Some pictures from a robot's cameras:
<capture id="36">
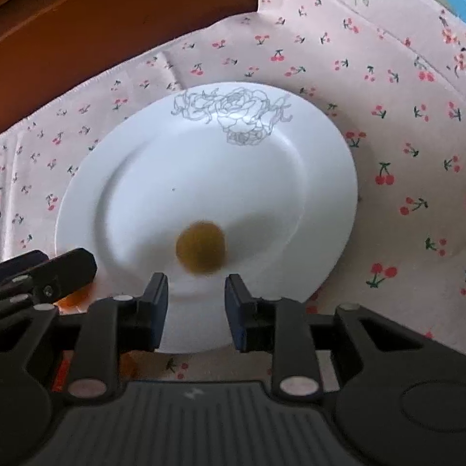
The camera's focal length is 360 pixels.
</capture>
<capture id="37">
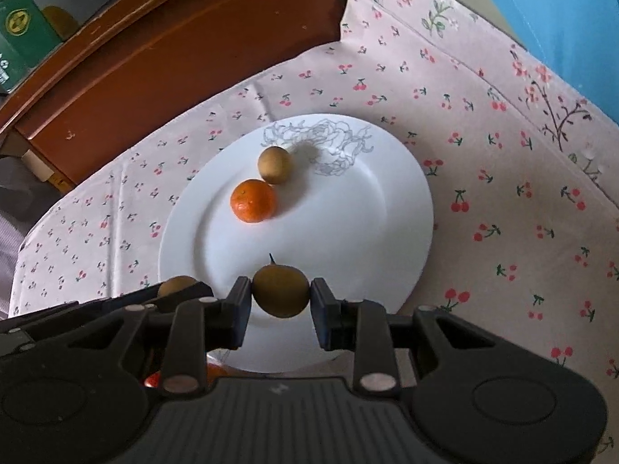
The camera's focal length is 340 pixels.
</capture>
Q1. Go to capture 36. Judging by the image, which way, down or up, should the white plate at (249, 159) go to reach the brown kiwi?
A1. down

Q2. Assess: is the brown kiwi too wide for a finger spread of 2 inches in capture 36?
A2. no

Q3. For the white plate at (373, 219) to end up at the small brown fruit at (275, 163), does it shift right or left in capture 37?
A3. left

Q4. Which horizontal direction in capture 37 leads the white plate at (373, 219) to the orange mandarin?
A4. left

